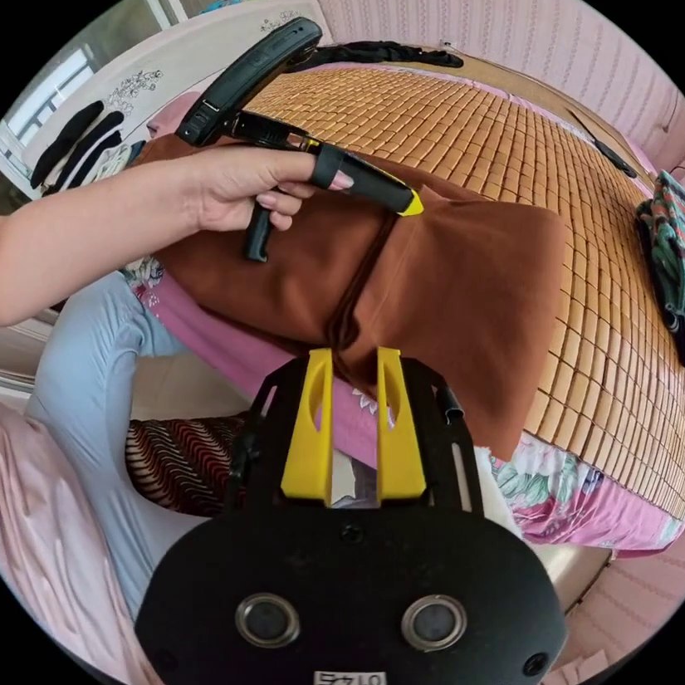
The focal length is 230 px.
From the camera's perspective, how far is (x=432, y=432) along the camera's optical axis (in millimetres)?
70

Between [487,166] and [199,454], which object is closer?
[487,166]

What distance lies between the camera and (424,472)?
2.34 inches

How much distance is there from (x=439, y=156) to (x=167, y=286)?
0.430 meters

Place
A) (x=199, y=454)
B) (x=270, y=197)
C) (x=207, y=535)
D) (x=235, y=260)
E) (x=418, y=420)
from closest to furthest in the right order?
(x=207, y=535)
(x=418, y=420)
(x=270, y=197)
(x=235, y=260)
(x=199, y=454)

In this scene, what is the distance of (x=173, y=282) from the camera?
268mm

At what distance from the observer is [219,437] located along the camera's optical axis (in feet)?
1.351

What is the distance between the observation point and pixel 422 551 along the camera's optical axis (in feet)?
0.121

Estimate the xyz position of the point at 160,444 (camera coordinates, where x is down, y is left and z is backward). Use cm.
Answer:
(15.8, 29.2, -28.3)

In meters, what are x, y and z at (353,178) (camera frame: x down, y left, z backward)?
(-0.113, -0.006, -0.138)

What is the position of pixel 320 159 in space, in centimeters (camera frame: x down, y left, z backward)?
(-11.7, 1.5, -12.2)

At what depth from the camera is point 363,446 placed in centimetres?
18.6

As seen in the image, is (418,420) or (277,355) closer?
(418,420)

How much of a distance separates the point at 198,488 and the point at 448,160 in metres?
0.601

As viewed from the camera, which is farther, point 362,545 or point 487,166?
point 487,166

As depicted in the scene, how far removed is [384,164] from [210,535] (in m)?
0.335

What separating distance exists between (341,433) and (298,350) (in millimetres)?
80

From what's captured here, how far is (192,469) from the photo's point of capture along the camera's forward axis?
0.291m

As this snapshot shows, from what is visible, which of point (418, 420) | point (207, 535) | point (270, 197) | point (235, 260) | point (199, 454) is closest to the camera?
point (207, 535)

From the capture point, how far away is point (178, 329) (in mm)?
273

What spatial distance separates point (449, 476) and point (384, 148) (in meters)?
0.398

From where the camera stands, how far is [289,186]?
14.2cm

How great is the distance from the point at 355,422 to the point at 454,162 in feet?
1.183
